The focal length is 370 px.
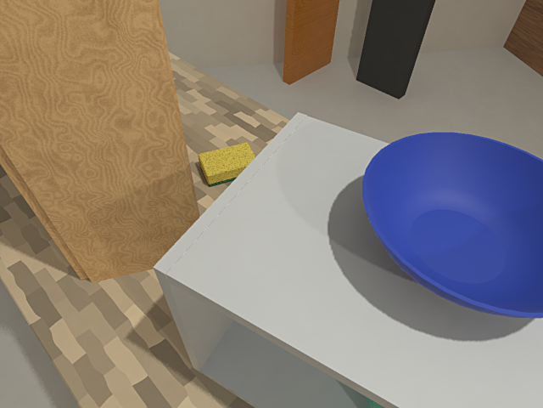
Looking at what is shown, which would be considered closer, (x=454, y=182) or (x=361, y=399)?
(x=454, y=182)

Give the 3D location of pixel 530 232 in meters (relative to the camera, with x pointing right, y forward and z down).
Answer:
(0.214, 0.303, 0.023)

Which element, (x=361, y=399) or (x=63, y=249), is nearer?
(x=361, y=399)

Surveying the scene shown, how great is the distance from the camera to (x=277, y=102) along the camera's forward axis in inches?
101.14

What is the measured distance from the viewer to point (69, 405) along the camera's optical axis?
1270mm

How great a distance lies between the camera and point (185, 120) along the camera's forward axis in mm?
814

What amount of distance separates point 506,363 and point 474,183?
156 millimetres

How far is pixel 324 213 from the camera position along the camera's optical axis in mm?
331

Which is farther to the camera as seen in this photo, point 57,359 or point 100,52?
point 57,359

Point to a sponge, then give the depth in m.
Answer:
(225, 163), 0.674 m

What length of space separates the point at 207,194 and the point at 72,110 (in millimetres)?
333

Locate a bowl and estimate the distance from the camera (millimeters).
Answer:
(461,218), 325 millimeters

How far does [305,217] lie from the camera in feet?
1.076

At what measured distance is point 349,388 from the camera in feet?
1.431

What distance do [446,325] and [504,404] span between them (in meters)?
0.054

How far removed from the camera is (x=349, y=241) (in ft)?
1.018

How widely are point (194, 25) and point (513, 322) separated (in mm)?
2828

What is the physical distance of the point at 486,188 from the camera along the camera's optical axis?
1.083ft

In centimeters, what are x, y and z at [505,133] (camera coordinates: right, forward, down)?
(151.9, 238.1, -46.0)
